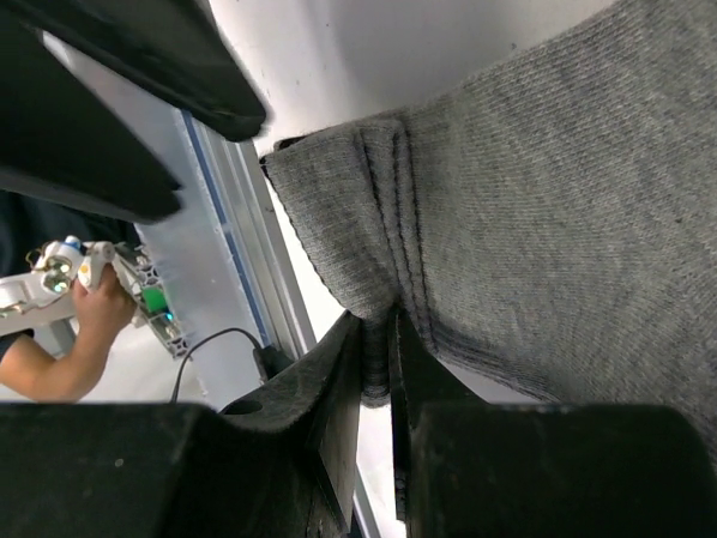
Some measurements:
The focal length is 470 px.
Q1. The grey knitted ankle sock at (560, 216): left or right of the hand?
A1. right

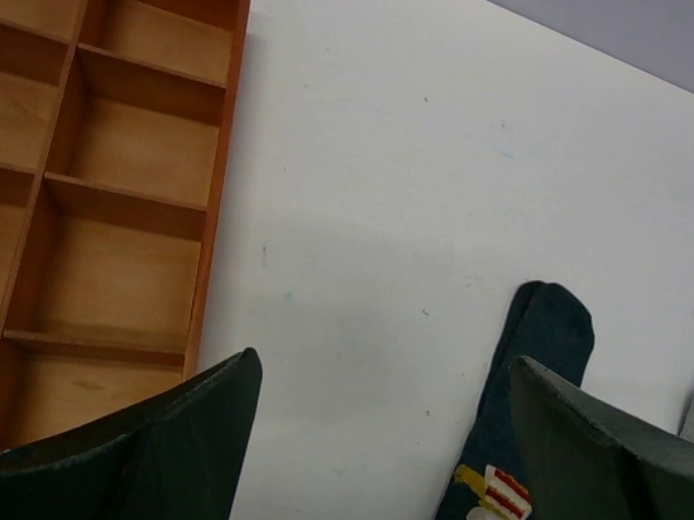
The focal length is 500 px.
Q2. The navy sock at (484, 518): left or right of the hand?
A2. right

